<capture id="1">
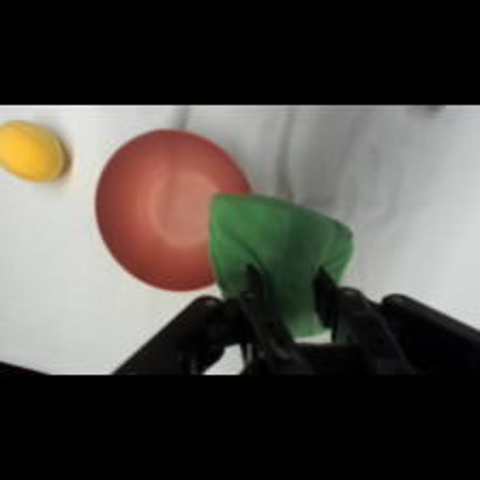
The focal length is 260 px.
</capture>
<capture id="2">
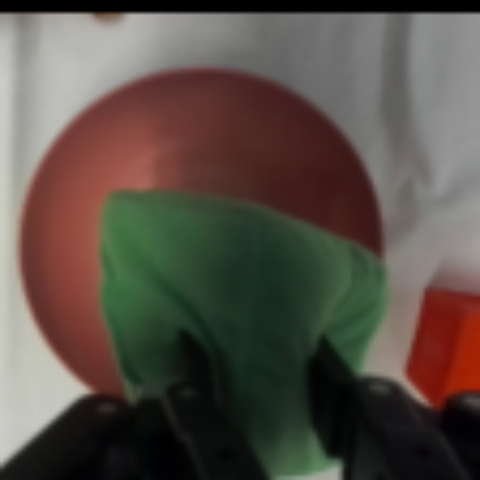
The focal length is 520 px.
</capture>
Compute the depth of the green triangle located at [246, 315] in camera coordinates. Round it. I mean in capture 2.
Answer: about 15 centimetres
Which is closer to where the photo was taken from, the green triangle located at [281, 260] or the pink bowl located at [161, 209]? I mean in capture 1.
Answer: the green triangle
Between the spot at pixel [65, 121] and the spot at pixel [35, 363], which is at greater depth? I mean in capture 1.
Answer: the spot at pixel [35, 363]
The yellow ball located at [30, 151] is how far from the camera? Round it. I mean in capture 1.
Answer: about 29 centimetres
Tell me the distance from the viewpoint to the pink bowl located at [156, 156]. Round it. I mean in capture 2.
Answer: about 30 centimetres
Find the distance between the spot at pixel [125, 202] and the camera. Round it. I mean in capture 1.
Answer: about 31 centimetres
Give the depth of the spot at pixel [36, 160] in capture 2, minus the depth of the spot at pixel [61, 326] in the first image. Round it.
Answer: -10 centimetres
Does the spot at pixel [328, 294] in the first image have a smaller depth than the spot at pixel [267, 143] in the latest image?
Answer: yes
